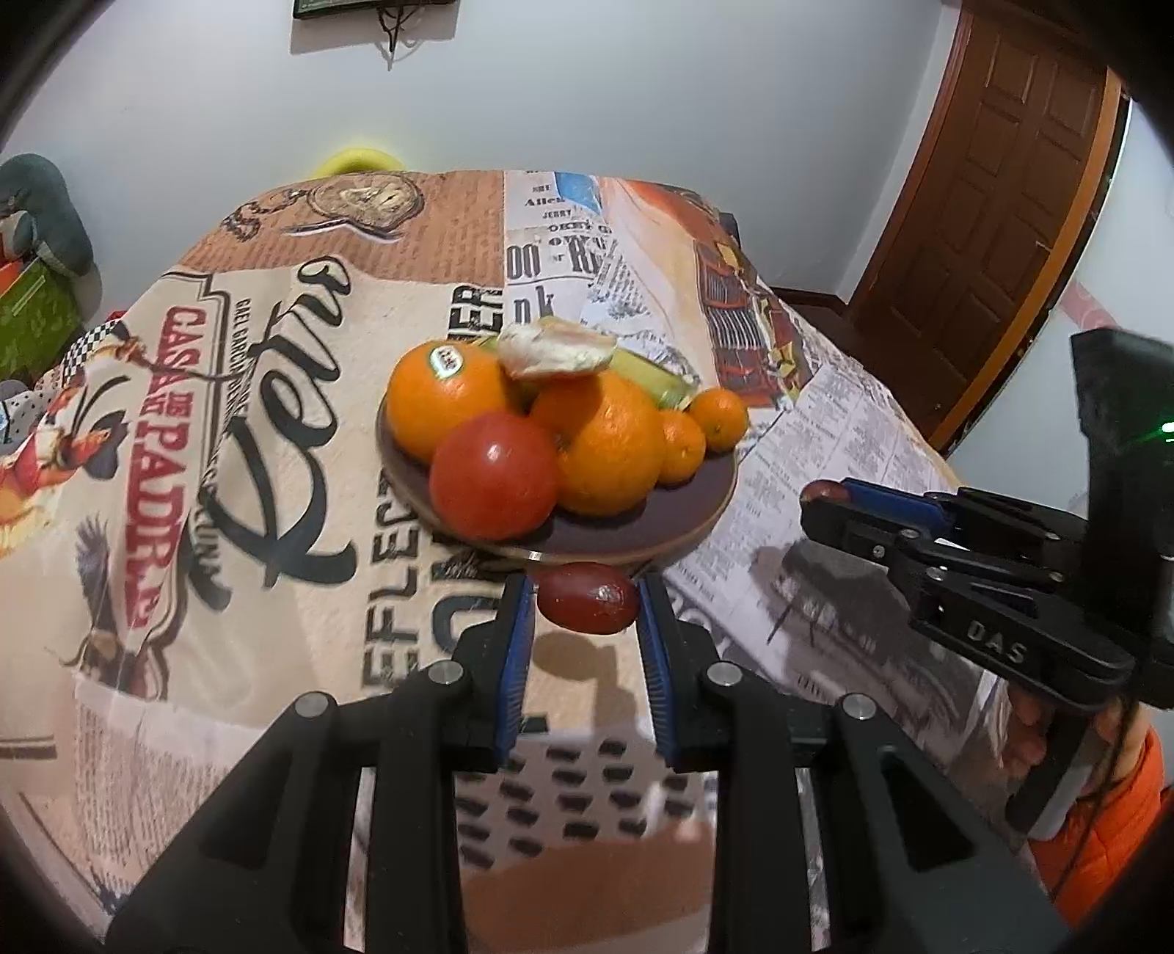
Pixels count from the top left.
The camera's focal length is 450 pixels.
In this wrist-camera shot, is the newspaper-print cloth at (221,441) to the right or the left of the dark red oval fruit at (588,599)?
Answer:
Left
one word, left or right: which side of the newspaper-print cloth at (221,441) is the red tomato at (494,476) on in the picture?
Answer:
Right
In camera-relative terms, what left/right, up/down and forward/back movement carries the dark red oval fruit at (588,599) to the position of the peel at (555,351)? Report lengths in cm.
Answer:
1.1 cm to the left, 7.3 cm up, 3.5 cm forward
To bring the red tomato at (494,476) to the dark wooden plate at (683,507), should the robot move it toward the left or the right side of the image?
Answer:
Right
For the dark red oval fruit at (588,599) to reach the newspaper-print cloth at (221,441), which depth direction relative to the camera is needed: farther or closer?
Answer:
Farther
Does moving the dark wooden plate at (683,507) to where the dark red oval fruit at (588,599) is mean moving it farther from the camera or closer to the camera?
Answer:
Closer
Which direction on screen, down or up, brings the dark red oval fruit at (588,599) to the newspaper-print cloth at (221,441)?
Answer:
Up
